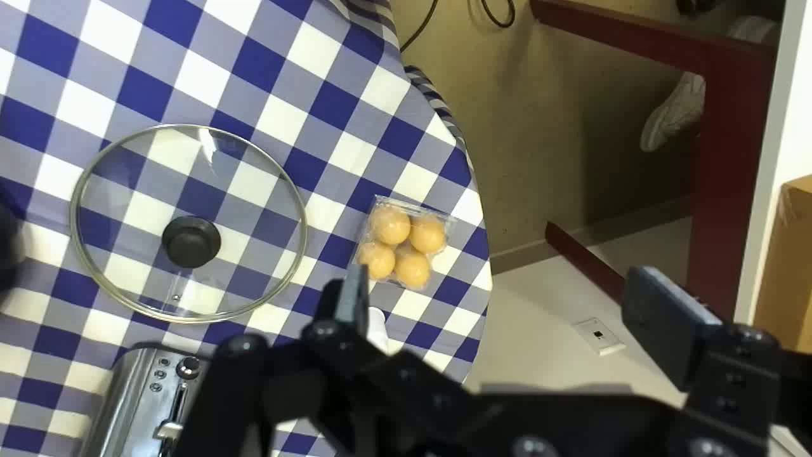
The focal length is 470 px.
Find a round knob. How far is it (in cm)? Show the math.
Location: (190, 238)
Endpoints: (191, 216), (191, 267)
Apparent size = 267 - 216 = 51 px
Physical size: about 5.5 cm
Distance from the camera = focal length * physical size / apparent size = 470 * 5.5 / 51 = 50.7 cm
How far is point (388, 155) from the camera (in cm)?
55.5
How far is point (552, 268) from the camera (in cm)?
145.3
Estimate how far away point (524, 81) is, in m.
1.352
